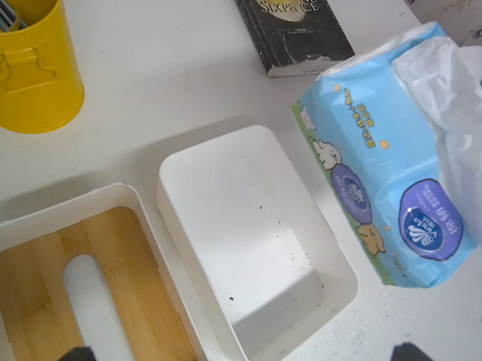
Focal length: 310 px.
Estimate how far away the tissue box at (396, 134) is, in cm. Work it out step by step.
Actual size ~ 12.7 cm
Opposite edges: (359, 55), (458, 265)
Apparent size = sqrt((458 - 359)**2 + (265 - 55)**2) = 232 px
Distance from the camera = focal length * actual size / apparent size = 310 * 12.7 / 232 = 17.0 cm
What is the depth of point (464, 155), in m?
0.172
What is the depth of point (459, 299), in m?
0.379
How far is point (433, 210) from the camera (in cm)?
17.8
